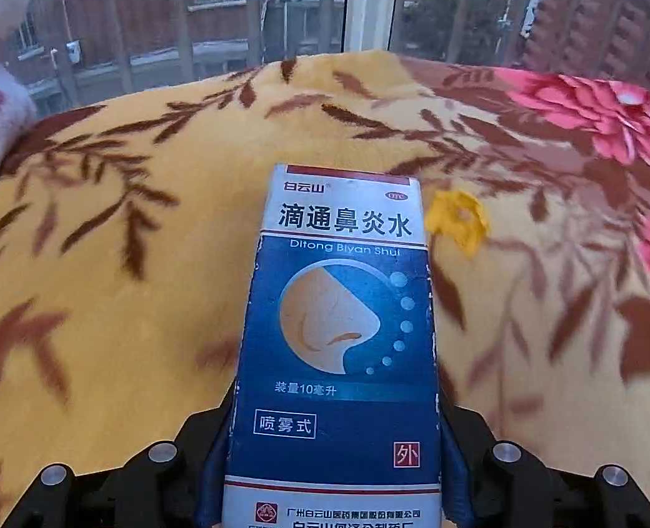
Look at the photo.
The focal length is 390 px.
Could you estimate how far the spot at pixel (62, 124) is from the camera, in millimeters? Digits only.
357

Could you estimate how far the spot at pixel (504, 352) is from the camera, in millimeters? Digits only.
224

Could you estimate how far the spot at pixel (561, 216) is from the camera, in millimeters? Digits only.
309

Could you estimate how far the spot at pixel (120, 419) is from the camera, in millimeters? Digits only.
180

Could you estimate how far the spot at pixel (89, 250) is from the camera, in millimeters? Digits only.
241

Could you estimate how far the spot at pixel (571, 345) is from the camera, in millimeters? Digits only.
229

